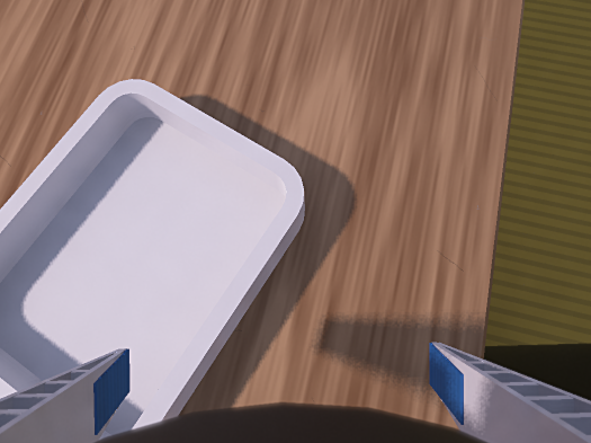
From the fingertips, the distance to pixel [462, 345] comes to 9.6 cm.
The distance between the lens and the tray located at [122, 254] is 20.7 cm.
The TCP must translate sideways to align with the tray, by 7.4 cm to the left.
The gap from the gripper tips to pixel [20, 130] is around 19.1 cm.
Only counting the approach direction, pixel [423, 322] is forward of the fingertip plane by 5.8 cm.
